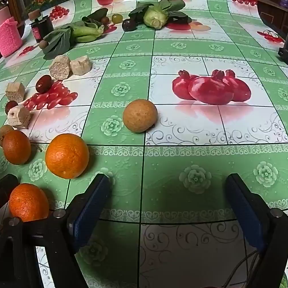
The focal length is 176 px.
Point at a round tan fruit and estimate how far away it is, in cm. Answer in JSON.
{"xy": [140, 115], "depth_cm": 13.0}
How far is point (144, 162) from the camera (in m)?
0.13
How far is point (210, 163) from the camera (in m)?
0.13
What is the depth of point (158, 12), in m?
0.27
